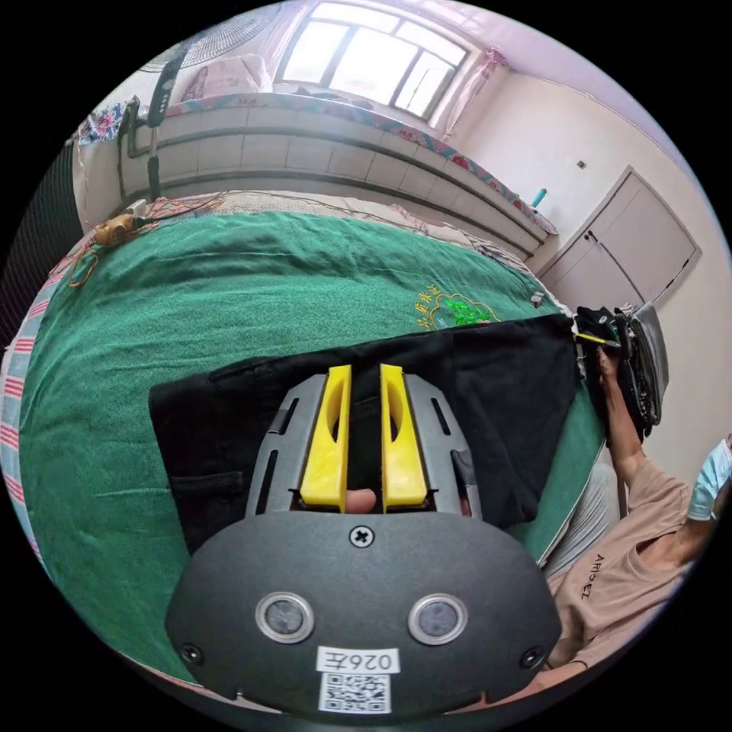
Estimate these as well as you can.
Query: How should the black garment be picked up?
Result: Pinch an edge gently, then lift slowly.
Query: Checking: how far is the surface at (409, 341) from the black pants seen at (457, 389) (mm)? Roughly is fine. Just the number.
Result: 110
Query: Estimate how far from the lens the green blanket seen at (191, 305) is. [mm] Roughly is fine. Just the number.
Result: 217
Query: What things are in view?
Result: A green blanket, a black garment, a stack of folded clothes, a person in a face mask, a fan, a window and a door are in view.
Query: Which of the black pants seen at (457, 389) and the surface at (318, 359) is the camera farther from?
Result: black pants seen at (457, 389)
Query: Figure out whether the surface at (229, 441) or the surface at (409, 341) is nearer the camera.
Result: surface at (229, 441)
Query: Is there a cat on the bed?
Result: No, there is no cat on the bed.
